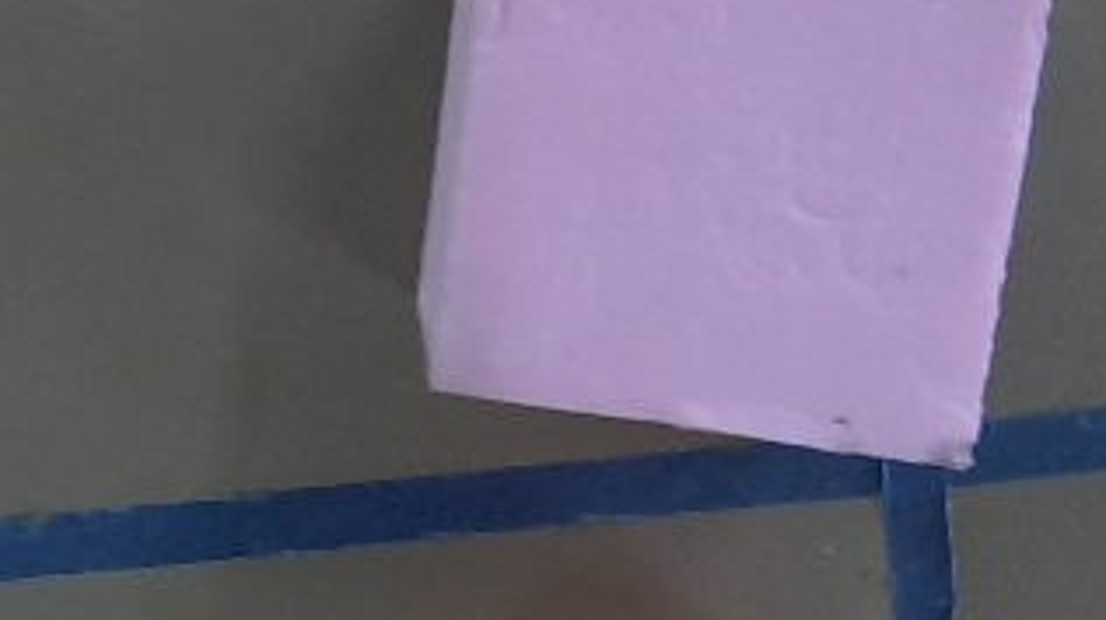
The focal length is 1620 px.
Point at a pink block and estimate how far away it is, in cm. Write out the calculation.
Location: (736, 110)
Edge pixels: (441, 116), (1015, 202)
Size in pixels = √((1015 − 441)² + (202 − 116)²) = 580 px
Physical size ≈ 6.4 cm
Distance from the camera = focal length × physical size / size in pixels = 1620 × 6.4 / 580 = 17.9 cm
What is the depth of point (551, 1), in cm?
17.5
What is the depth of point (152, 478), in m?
0.241
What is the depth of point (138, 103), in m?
0.235
